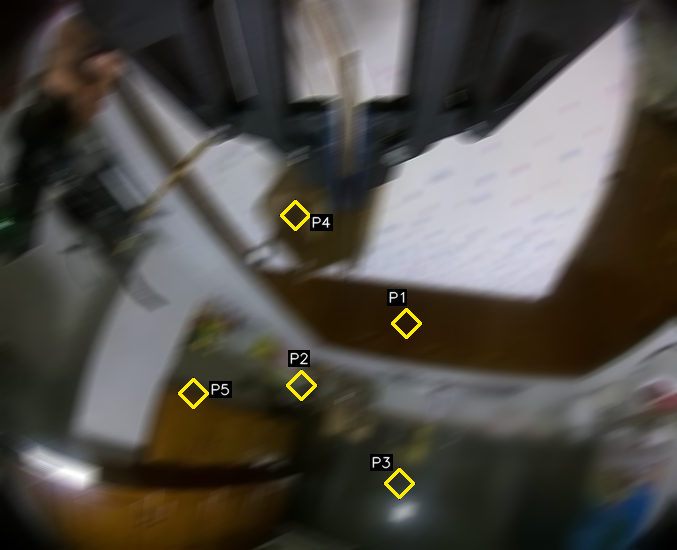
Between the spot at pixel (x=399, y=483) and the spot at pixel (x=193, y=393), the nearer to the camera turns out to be the spot at pixel (x=193, y=393).
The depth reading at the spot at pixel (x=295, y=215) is 0.37 meters.
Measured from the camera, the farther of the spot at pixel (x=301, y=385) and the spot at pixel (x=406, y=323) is the spot at pixel (x=301, y=385).
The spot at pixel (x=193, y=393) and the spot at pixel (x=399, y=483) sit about 1.47 meters from each other.
